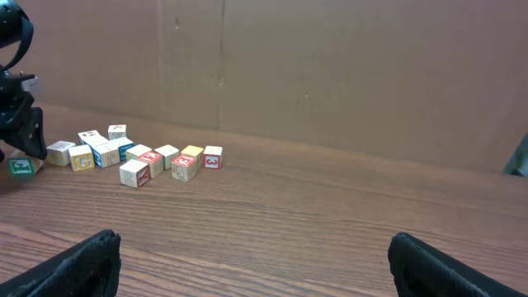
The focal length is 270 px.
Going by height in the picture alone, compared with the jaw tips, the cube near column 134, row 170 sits higher.
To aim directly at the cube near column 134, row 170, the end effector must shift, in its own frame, down.
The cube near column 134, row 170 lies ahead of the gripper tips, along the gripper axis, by 11 inches.
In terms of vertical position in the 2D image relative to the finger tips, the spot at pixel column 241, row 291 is further down.
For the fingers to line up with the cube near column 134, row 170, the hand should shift 8 inches left.
